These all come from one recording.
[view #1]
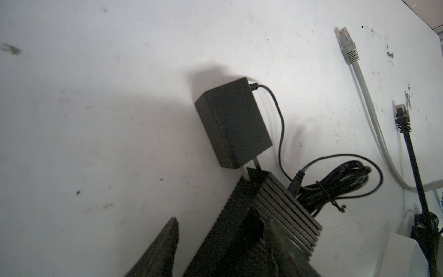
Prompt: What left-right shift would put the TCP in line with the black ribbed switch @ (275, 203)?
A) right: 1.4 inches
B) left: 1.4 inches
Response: A

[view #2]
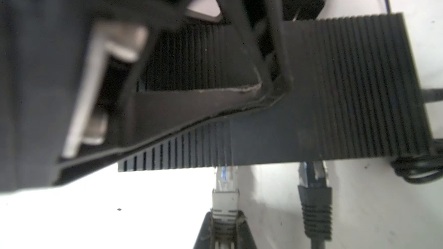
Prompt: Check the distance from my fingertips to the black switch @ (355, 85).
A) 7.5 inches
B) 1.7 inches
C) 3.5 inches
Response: C

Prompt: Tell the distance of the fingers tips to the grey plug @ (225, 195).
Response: 0.7 inches

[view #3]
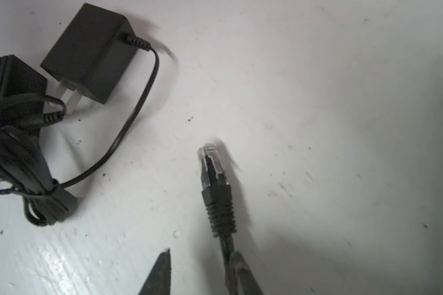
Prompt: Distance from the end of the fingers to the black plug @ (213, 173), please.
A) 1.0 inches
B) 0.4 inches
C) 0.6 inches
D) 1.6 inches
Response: D

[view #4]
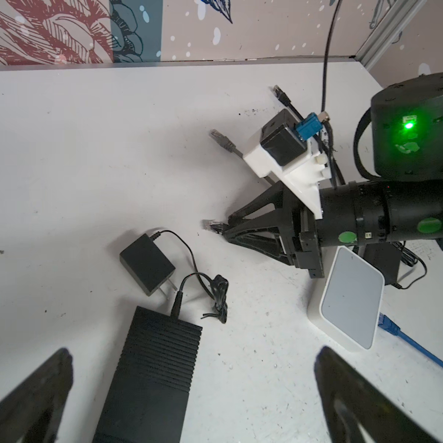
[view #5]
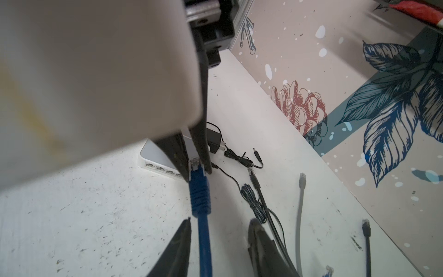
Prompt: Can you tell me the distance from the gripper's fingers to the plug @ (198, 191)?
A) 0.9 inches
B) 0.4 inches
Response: A

